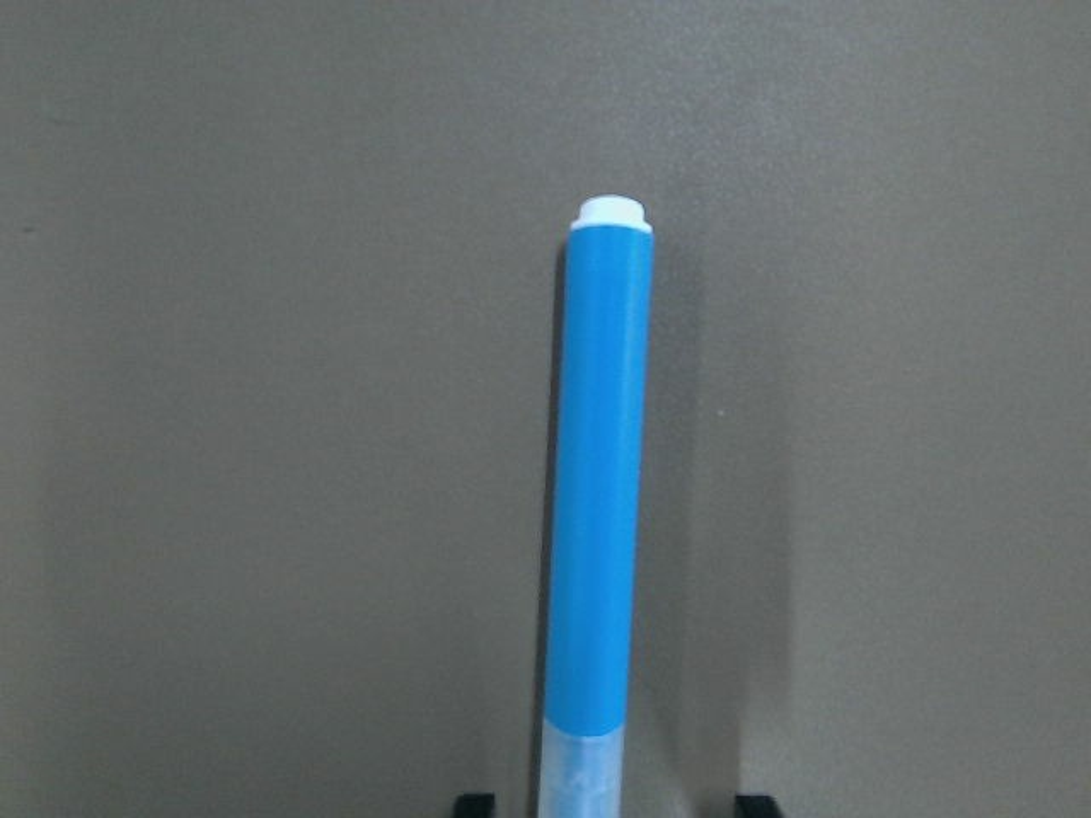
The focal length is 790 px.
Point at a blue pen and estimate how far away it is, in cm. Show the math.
Pixel: (607, 273)
Opposite edges: (555, 505), (637, 510)
Span in the image = sqrt((637 - 555)^2 + (510 - 505)^2) = 82 px
Physical span ≈ 1.5 cm
Depth = focal length * physical span / span in the image = 790 * 1.5 / 82 = 14.5 cm
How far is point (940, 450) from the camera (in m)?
0.16
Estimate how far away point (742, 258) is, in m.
0.16
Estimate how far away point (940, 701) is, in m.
0.16
